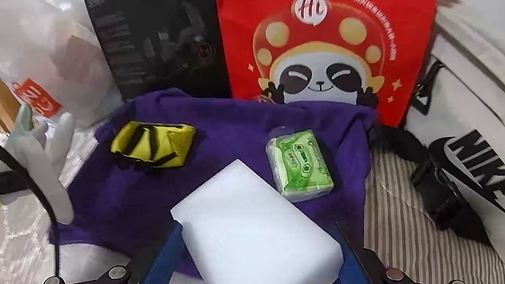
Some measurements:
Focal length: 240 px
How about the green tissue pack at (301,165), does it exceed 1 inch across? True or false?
true
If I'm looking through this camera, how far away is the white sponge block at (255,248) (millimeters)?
about 95 millimeters
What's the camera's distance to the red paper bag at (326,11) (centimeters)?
about 19.9 centimeters
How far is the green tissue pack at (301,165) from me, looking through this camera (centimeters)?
about 23.5 centimeters
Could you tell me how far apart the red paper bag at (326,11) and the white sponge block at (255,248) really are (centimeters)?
about 22.1 centimeters
